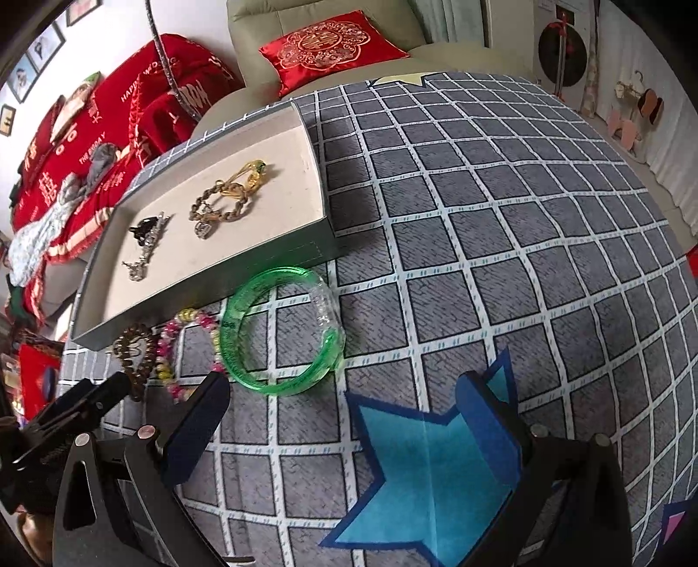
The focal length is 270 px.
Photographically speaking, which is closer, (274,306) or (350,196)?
(274,306)

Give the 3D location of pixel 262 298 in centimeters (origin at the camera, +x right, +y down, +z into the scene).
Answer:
(-5.1, 0.0, 16.6)

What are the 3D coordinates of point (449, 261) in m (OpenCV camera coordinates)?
(0.063, -0.021, 0.147)

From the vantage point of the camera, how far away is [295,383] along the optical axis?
0.125 meters

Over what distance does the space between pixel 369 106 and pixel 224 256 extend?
238 millimetres

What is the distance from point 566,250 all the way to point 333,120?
0.261 m

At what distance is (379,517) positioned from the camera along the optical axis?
0.097m

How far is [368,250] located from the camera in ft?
0.536

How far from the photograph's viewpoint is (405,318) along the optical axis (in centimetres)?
13.9

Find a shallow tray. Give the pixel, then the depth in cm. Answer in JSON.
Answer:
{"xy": [210, 288], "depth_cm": 15.9}

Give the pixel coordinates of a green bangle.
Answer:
(282, 332)

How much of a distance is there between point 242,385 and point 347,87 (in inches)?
15.53

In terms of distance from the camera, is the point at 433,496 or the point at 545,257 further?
the point at 545,257

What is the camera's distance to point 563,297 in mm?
118

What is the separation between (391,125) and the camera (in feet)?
0.741

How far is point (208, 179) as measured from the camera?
10.10 inches

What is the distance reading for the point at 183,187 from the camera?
0.881 ft

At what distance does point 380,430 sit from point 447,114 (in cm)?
29.5

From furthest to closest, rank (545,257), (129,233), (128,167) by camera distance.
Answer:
(128,167) > (129,233) > (545,257)
